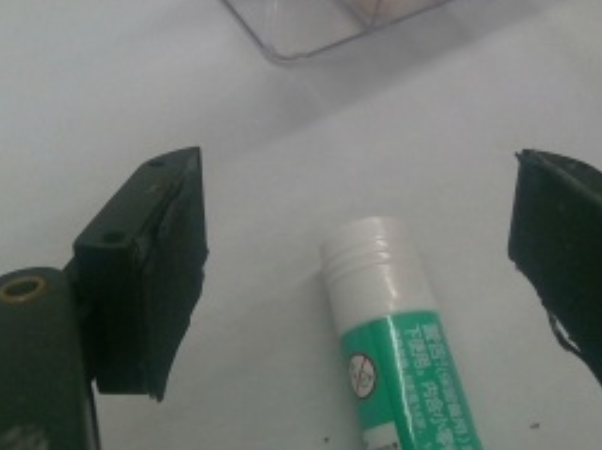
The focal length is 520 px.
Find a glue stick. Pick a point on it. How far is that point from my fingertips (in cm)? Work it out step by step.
Where the fingertips would meet: pixel (352, 187), depth ~ 11.2 cm
Glue stick: pixel (403, 376), depth ~ 11.5 cm
Forward = object depth - fingertip depth = 11.5 - 11.2 = 0.3 cm
Right of the fingertips ~ 1.2 cm
Down from the fingertips ~ 4.2 cm
Straight-line distance = sqrt(forward**2 + right**2 + down**2) = sqrt(0.3**2 + 1.2**2 + 4.2**2) = 4.4 cm
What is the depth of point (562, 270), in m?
0.086
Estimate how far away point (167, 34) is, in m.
0.197
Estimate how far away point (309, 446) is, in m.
0.126
